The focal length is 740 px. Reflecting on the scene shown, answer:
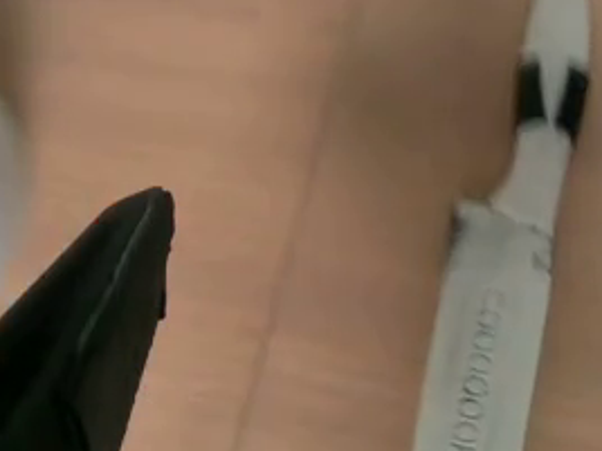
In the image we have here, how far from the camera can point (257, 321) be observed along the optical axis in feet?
1.04

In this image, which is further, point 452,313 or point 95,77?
point 95,77

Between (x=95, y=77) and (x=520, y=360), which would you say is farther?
(x=95, y=77)

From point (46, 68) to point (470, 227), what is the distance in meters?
0.22

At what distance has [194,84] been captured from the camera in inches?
14.15

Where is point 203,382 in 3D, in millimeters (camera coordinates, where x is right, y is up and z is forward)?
(-39, -65, 312)

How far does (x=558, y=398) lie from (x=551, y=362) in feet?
0.05

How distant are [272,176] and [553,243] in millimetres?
127

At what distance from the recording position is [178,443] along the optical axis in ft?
1.00

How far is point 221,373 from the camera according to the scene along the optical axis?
312mm

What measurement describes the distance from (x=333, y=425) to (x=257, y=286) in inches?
2.65

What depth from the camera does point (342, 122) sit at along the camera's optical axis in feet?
1.11

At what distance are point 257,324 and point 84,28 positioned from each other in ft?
0.58

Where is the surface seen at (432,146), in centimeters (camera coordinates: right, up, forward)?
(6.0, 3.5, 32.7)

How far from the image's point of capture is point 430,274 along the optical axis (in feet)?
1.01

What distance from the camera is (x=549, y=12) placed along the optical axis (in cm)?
33.4

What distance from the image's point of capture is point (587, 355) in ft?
0.94

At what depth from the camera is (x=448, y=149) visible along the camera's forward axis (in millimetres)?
326

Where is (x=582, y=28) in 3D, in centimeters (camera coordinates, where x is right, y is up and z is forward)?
(13.1, 9.2, 32.9)

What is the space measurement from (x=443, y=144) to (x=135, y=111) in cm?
14.5

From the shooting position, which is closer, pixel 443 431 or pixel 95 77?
pixel 443 431
